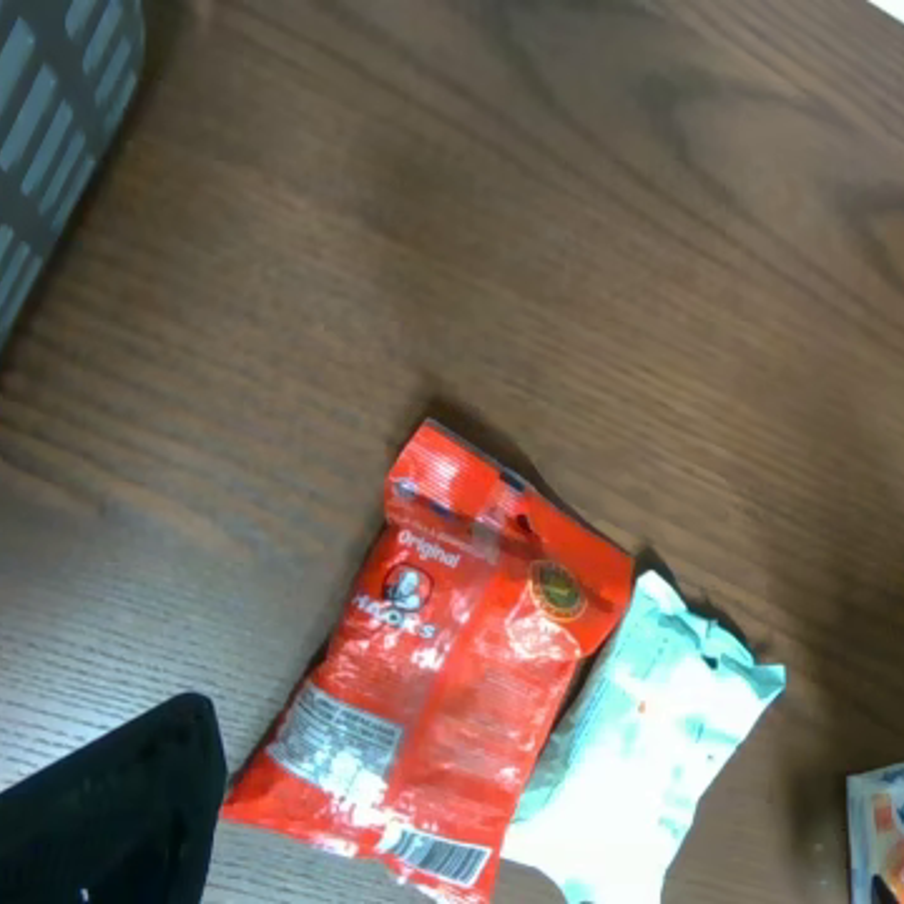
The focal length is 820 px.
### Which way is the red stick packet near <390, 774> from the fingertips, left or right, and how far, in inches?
left: 2.6

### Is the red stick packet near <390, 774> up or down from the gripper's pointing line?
down

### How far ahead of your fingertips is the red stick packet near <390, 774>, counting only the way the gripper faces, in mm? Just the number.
144

